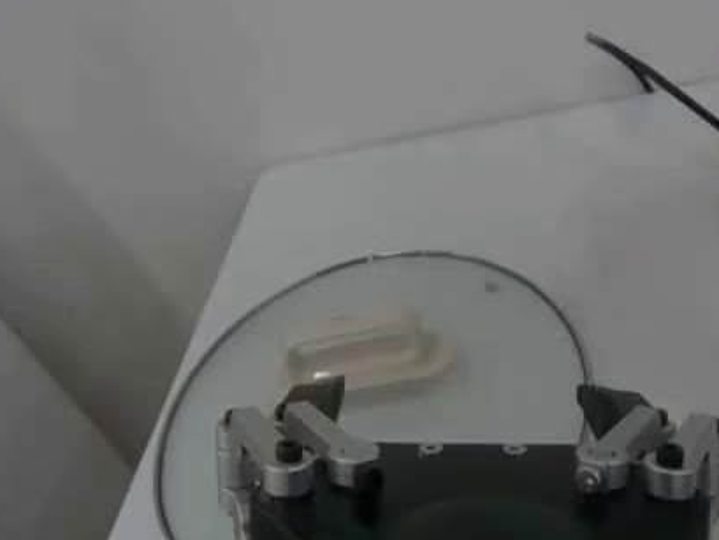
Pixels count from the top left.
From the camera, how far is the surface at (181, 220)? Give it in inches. 29.1 in
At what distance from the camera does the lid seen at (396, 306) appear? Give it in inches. 13.5 in
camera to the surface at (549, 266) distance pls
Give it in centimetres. 43.6 cm
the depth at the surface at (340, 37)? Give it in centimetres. 59.3 cm
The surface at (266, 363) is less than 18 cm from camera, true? Nope
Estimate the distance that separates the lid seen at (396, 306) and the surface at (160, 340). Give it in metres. 0.610 m
